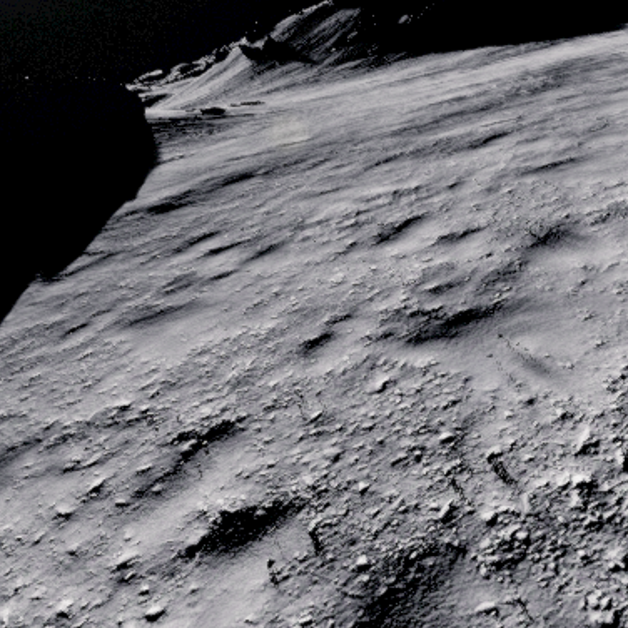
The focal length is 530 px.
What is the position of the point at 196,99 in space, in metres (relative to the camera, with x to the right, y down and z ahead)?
(-15.42, -28.52, 69.12)

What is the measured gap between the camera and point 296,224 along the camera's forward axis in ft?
28.6

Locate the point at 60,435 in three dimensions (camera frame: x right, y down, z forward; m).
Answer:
(-2.29, 1.05, 5.42)

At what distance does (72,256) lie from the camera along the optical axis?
11355mm

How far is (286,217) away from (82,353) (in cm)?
385

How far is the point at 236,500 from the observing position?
3871 mm

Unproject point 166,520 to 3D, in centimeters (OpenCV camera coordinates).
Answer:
(-96, 134, 395)

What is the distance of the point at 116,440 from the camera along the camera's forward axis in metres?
5.03

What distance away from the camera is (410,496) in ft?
11.0

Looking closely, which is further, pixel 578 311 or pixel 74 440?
pixel 74 440

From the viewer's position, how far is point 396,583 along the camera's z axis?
293 centimetres

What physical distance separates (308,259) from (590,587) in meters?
5.27

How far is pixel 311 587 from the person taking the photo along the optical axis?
10.2ft

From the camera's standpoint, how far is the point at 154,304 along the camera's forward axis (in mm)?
7627

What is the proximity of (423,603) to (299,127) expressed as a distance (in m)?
17.6

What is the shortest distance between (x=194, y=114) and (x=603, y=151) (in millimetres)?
24680

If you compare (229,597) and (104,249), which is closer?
(229,597)

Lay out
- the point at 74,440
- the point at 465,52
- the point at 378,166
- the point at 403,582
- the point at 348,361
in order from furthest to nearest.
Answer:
the point at 465,52 > the point at 378,166 > the point at 74,440 > the point at 348,361 > the point at 403,582

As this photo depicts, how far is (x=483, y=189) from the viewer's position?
7.41 m

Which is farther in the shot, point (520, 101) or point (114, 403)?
point (520, 101)

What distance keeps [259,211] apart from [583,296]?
6.86 meters

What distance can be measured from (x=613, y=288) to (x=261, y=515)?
10.9ft

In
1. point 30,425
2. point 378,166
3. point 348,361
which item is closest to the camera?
point 348,361
